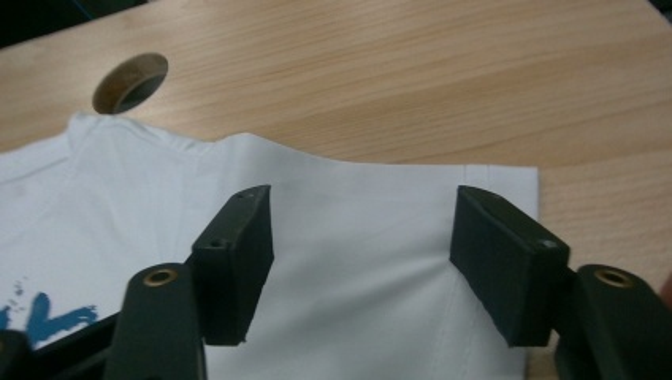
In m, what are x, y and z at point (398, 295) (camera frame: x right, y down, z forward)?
(0.020, 0.033, 0.109)

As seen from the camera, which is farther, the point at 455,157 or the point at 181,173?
the point at 181,173

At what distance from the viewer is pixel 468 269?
85 millimetres

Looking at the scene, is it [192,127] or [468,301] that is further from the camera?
[192,127]

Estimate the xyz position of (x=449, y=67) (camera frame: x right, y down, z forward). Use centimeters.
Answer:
(5.0, -5.4, 15.0)

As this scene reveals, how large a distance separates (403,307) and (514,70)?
10.7 centimetres

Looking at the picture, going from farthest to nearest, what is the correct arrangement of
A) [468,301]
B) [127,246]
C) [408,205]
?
[127,246] > [408,205] > [468,301]

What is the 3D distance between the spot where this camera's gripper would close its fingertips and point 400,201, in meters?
0.019

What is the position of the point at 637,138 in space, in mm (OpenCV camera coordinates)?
(102, -17, 115)

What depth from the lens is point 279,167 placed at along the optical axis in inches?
5.72

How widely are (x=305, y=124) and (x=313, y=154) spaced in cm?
1.8

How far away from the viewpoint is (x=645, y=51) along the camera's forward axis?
0.131 m

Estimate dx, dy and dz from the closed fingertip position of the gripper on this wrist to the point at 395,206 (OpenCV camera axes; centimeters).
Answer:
(1.3, 0.0, 1.1)

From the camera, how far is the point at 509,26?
0.154 meters

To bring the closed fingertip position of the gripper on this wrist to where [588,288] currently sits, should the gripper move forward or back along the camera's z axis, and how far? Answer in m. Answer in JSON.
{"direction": "back", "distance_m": 0.053}

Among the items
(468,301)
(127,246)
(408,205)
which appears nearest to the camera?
(468,301)

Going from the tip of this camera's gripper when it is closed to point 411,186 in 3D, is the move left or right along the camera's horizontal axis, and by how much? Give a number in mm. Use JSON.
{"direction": "right", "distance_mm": 19}

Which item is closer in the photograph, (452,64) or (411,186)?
(411,186)

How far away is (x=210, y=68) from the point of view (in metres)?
0.193

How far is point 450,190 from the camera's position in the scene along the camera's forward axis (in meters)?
0.121

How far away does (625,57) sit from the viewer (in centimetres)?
13.2

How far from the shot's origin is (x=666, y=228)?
10.0cm

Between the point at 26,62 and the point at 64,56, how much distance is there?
0.037m

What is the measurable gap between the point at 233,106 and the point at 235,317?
126mm

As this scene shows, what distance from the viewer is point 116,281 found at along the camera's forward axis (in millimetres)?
138

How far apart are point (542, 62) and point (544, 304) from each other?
0.114 metres

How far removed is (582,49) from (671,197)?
6.8 centimetres
